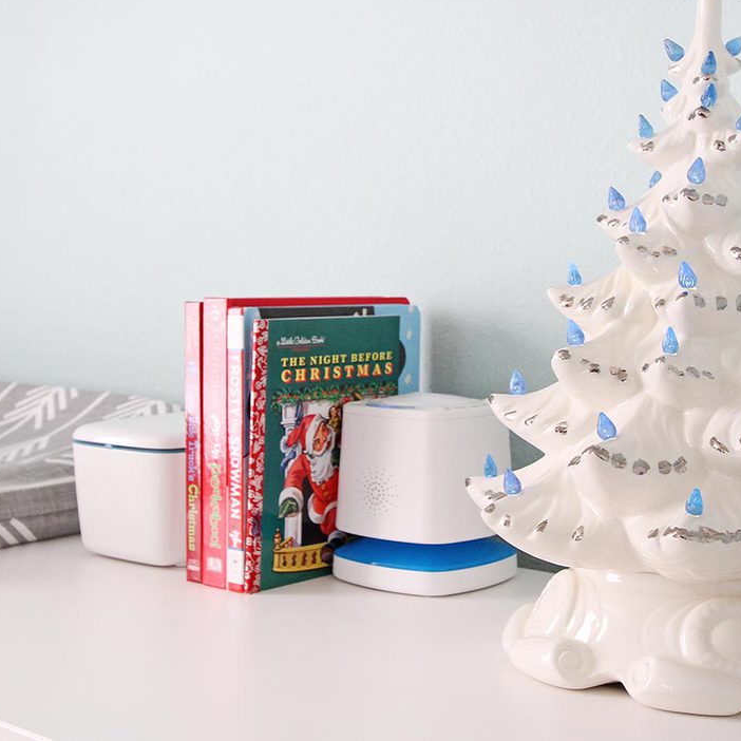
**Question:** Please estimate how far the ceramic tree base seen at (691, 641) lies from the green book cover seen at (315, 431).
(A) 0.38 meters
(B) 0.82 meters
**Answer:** A

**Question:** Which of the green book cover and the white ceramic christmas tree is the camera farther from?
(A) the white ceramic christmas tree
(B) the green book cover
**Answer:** B

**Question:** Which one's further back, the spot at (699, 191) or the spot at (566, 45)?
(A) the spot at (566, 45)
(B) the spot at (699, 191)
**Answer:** A

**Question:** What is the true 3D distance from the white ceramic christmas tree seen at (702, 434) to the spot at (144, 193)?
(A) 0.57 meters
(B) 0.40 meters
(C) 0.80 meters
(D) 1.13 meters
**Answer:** C

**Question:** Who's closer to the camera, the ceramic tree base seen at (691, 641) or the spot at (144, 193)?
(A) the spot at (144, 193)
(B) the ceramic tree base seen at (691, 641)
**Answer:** B

